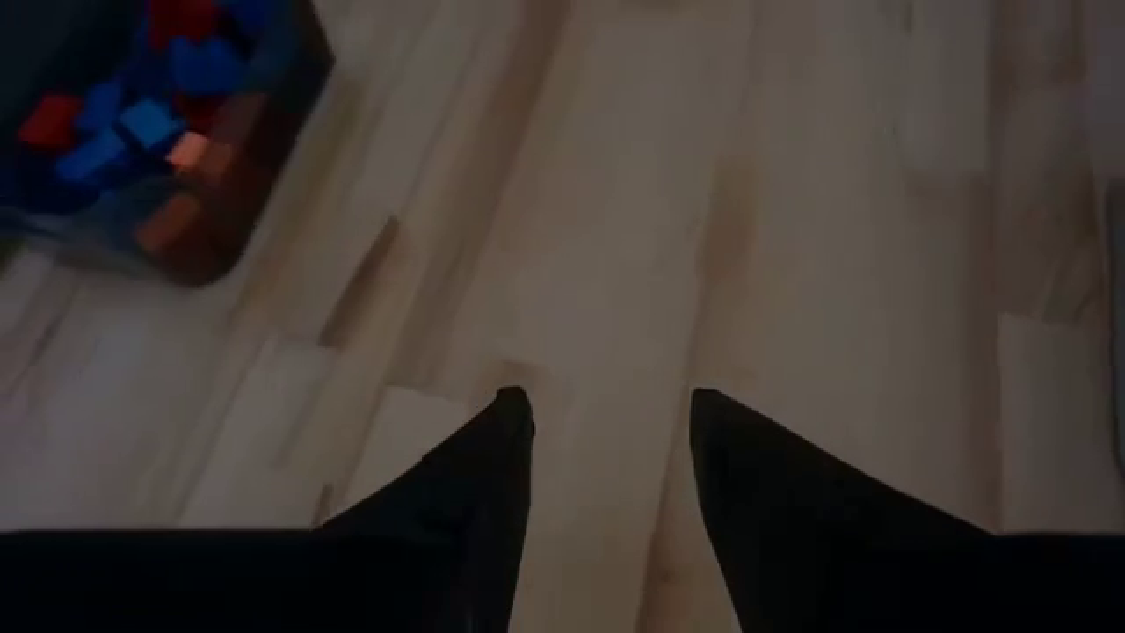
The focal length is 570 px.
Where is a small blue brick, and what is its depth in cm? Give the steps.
Location: (150, 123)
Endpoints: (137, 139), (166, 106)
Span in the image = √((166 − 137)² + (139 − 106)²) = 44 px
True span ≈ 2.3 cm
Distance from the camera = focal length × true span / span in the image = 570 × 2.3 / 44 = 29.8 cm
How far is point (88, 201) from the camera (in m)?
0.29
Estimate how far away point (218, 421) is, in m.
0.27
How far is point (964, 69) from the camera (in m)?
0.32
